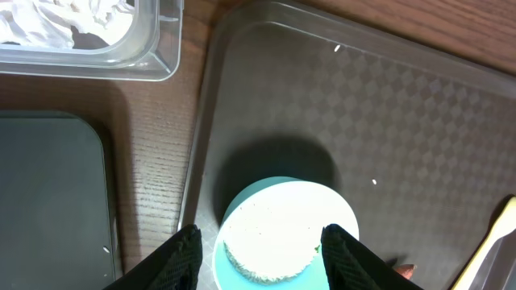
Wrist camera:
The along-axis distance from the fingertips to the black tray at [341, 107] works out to 0.16 m.
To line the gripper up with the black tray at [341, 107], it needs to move 0.08 m right.
